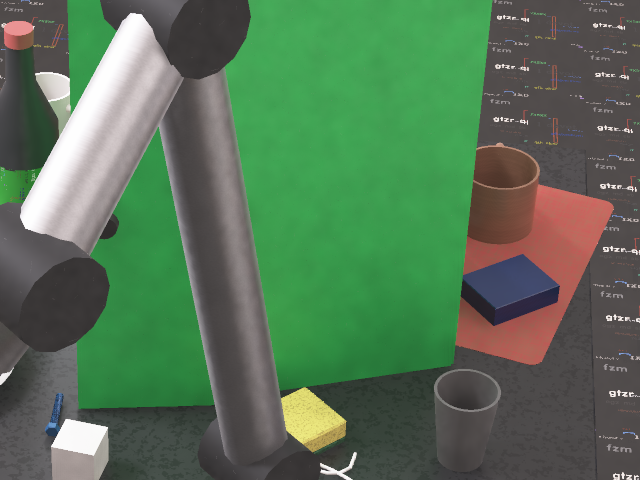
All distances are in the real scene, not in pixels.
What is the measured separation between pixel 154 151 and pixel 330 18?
0.206m

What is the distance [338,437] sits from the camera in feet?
6.884

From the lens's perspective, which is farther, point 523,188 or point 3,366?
point 523,188

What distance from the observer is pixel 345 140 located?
2.007 metres

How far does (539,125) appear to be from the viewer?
13.977 feet

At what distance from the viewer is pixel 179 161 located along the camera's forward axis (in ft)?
5.360

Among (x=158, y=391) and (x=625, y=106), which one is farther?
(x=625, y=106)

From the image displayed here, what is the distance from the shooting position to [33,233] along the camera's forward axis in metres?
1.480

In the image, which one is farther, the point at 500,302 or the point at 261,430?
the point at 500,302

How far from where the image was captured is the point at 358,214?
6.771ft

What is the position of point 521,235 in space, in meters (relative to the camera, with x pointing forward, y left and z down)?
(2.406, -0.232, -0.005)

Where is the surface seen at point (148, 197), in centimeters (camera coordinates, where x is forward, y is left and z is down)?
(198.3, 16.3, -4.0)

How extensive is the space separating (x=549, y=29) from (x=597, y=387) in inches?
48.30

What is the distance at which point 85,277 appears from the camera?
1.477 meters

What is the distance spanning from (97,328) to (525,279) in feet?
1.664

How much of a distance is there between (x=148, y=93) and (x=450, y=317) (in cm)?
73.0

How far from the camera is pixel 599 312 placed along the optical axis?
3.758 metres
